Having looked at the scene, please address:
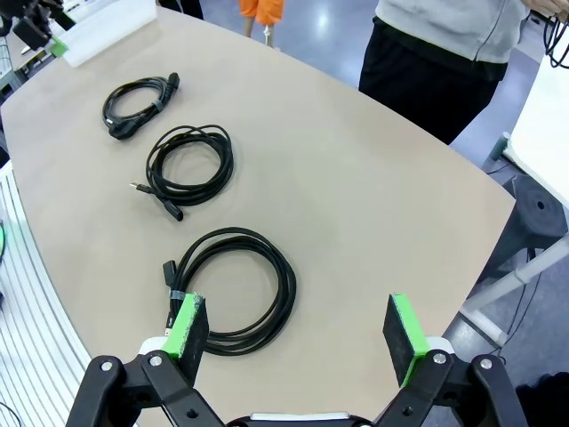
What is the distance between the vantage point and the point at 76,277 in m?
0.405

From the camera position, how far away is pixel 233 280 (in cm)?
39.4

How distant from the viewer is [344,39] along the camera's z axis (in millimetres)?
2012

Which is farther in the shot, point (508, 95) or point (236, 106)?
point (508, 95)

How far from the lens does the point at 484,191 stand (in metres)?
0.433

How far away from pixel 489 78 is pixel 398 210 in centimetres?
42.9

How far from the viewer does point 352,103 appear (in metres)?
0.526

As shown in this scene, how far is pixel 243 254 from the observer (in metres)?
0.410

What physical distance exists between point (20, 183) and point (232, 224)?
1.615ft

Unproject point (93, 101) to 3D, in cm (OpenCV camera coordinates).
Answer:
(-42.5, -26.6, 59.3)

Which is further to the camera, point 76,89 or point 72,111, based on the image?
point 76,89

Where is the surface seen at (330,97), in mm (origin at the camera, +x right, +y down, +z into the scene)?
(77, -219, 535)

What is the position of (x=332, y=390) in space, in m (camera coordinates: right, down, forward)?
(0.053, 0.188, 0.328)

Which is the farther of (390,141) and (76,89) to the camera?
(76,89)

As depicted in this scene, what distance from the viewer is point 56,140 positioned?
54.7 centimetres

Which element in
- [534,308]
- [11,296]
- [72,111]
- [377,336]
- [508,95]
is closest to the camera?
[377,336]

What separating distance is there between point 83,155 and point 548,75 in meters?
1.120

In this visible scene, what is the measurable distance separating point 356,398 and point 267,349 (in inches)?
4.64

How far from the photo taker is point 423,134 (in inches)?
19.16

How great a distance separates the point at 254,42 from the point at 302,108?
0.256 m

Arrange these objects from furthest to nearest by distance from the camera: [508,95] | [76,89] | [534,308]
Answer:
[508,95], [534,308], [76,89]

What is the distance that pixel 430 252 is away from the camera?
396 millimetres

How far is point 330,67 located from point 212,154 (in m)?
1.670
